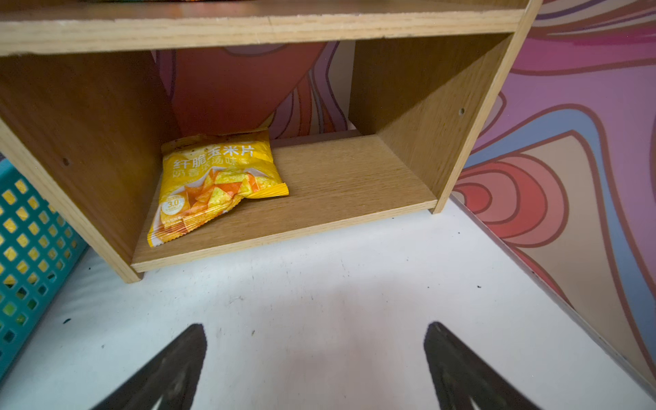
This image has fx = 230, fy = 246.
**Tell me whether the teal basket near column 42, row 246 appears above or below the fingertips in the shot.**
above

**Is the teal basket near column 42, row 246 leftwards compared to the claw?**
yes

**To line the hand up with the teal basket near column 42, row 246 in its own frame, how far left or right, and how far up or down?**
left 0.211 metres and down 0.021 metres

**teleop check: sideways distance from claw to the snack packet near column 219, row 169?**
left 0.096 metres

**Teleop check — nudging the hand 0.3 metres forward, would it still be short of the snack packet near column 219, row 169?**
no

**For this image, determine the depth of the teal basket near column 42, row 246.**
roughly 0.179 metres

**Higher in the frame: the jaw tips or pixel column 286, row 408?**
the jaw tips

